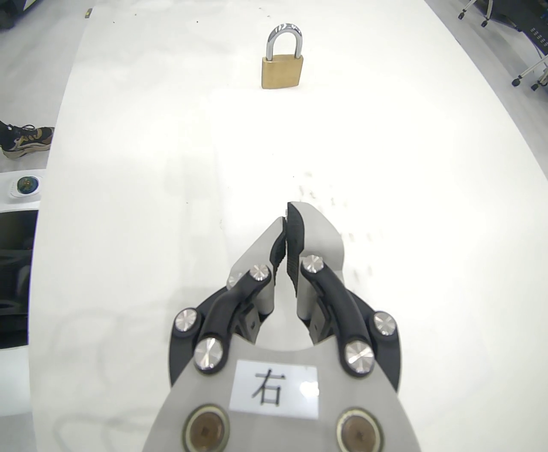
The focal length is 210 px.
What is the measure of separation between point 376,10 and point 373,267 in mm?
430

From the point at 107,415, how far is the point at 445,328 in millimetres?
276

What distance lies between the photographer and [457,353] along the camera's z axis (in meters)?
0.162

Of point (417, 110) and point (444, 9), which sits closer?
point (417, 110)

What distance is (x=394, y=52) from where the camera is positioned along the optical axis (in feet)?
0.958

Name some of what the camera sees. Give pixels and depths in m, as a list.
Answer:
- brass padlock (282, 70): 0.221 m

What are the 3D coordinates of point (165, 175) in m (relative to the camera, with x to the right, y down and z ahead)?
(-0.108, -0.036, 0.189)

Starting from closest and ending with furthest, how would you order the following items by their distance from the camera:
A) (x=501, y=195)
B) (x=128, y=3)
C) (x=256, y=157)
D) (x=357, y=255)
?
(x=357, y=255)
(x=256, y=157)
(x=501, y=195)
(x=128, y=3)

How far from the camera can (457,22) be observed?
1977 millimetres

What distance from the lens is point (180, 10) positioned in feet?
0.908

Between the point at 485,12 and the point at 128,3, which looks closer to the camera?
the point at 128,3

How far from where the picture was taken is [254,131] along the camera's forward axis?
0.703 ft

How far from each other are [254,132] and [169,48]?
0.174 metres

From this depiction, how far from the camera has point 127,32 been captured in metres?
0.254

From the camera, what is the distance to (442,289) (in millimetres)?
180

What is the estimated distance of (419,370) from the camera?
0.155 meters

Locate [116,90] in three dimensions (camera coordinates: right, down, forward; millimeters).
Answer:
(-189, -142, 218)

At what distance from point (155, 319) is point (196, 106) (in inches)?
8.28
